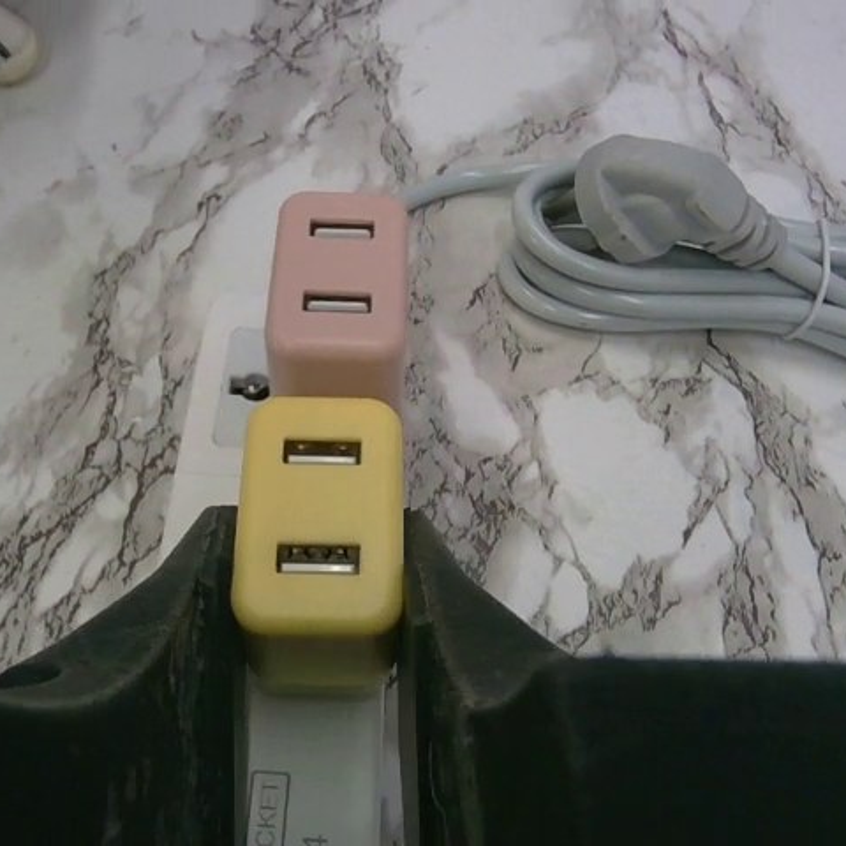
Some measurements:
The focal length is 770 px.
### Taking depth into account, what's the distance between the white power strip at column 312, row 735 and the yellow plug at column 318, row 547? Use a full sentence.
The 3D distance between the white power strip at column 312, row 735 and the yellow plug at column 318, row 547 comes to 4.6 centimeters.

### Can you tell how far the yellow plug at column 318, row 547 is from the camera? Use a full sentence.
From the look of it, the yellow plug at column 318, row 547 is 11.5 centimeters from the camera.

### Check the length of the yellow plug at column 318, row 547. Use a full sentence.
The object referred to as the yellow plug at column 318, row 547 is roughly 4.7 centimeters long.

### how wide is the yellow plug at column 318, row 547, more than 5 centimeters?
No

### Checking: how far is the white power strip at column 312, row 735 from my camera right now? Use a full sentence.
The depth of the white power strip at column 312, row 735 is 14.0 centimeters.

